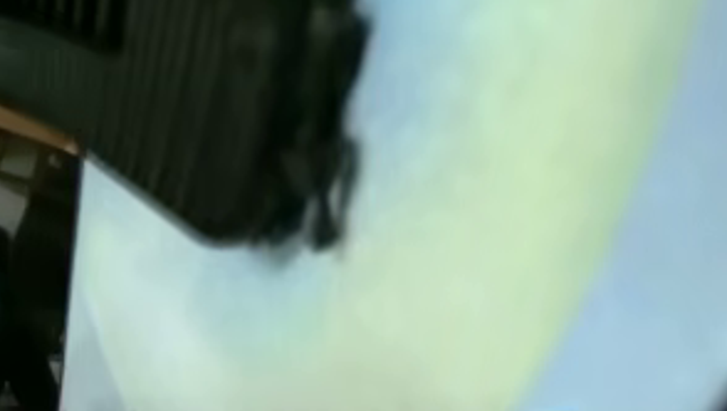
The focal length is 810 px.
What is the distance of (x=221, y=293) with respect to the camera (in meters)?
0.069

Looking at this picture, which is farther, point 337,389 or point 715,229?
point 337,389

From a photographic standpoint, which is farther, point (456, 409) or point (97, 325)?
point (97, 325)

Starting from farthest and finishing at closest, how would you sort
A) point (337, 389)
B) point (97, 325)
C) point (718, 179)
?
point (97, 325) → point (337, 389) → point (718, 179)

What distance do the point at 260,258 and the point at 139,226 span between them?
25 mm

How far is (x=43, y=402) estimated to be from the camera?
2008mm

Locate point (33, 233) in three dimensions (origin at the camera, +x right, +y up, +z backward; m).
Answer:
(-1.445, -0.124, -3.361)

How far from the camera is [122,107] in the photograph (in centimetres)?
6.4

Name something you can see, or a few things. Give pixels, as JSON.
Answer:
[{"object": "screen", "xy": [535, 95]}]

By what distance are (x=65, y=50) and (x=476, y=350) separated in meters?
0.046

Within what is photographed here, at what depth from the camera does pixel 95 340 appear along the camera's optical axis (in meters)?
0.095

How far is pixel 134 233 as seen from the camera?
0.275ft

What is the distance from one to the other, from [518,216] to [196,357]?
40mm

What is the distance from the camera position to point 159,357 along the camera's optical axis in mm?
80

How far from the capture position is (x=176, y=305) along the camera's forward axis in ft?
0.250

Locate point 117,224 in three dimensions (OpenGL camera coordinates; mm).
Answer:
(-28, -2, -88)

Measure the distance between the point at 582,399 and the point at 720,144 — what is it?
0.046 ft

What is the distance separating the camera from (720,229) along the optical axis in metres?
0.036
